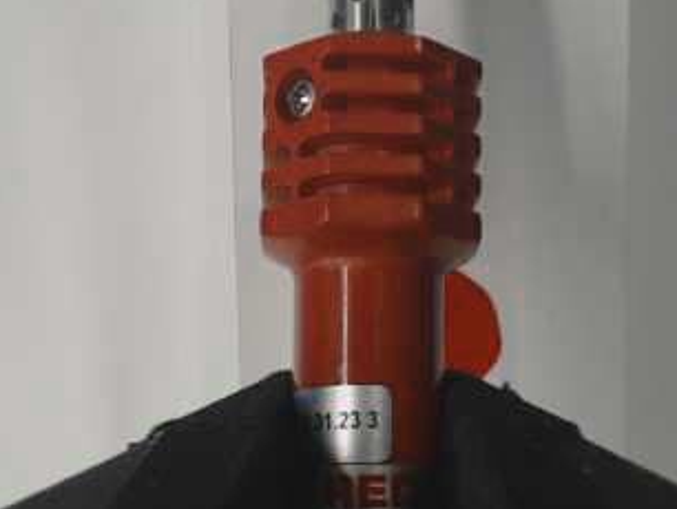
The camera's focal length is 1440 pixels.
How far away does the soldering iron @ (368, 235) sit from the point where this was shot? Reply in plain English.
Roughly 151 millimeters.

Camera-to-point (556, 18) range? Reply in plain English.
I'd say 202 millimeters.

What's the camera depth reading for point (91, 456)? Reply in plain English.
Around 220 millimeters.

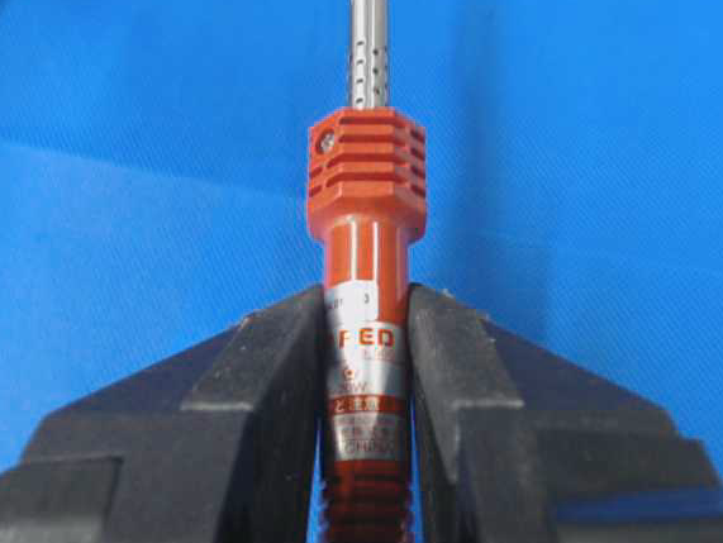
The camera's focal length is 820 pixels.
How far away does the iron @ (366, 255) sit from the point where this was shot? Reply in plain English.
Roughly 153 millimeters.

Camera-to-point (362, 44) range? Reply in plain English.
I'd say 162 millimeters.

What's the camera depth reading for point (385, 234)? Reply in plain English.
Around 154 millimeters.

